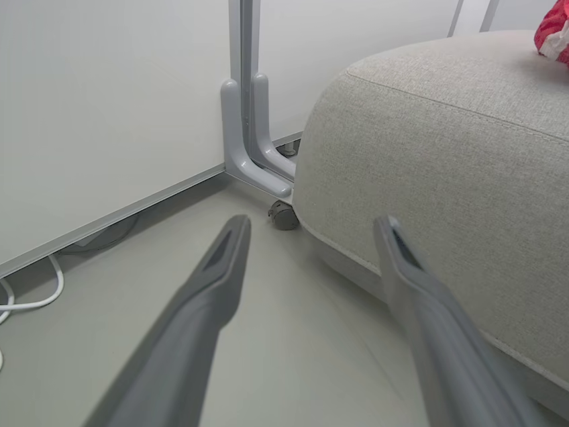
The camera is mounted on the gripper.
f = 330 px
> What is the true 3D distance from the partition post at (245, 105) to the spot at pixel (79, 415)?
That's roughly 0.544 m.
> Using depth, how far is the spot at pixel (323, 358) from the spot at pixel (559, 329)?
My estimate is 0.282 m.
> At what distance from the camera does the partition post at (245, 105) appear?
It's 0.662 m away.
> How far does the camera sit from the spot at pixel (559, 329)?
Somewhere near 0.272 m.
> Along the viewing direction, how far away is the spot at pixel (328, 401)?
Estimated at 0.406 m.
> Is it more than 0.58 m from the camera to the spot at pixel (48, 42)? Return a boolean.
false
